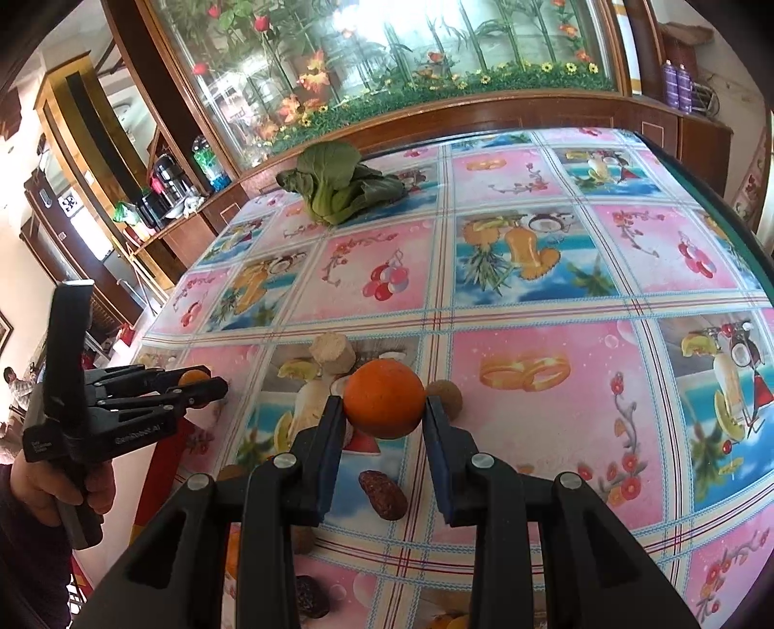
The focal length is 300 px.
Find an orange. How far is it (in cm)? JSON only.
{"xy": [382, 394], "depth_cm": 10.3}
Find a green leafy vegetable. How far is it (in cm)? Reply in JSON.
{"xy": [337, 186], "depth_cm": 30.7}
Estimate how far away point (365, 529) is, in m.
0.125
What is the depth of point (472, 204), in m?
0.277
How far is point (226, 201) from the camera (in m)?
1.201
